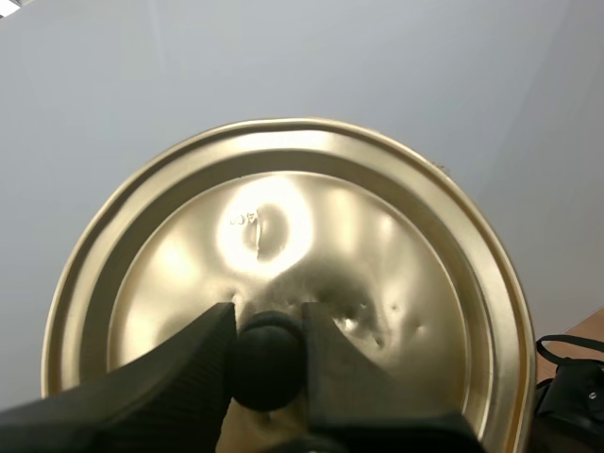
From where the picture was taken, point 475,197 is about 52.5 centimeters away.
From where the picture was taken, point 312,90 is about 43.3 centimeters away.
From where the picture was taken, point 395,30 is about 43.6 centimeters away.
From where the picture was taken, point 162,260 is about 14.8 centimeters away.
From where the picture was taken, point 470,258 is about 13.1 centimeters away.
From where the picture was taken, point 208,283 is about 14.5 centimeters away.
